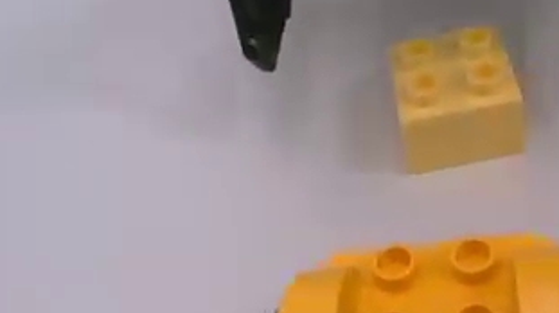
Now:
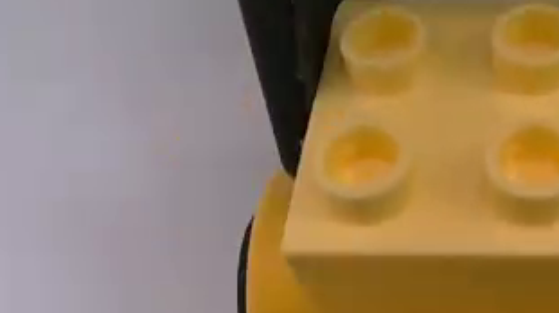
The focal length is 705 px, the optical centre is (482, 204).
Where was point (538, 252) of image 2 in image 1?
moved
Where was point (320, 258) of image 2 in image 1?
moved
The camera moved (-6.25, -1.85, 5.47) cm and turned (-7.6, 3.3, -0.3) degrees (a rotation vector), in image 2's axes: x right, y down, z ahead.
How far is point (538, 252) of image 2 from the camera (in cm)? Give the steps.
Match in image 1: it moved, so can't triangulate
Depth by eye ≈ 6.5 cm
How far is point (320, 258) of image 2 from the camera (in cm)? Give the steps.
Match in image 1: it moved, so can't triangulate
Depth by eye ≈ 6.7 cm
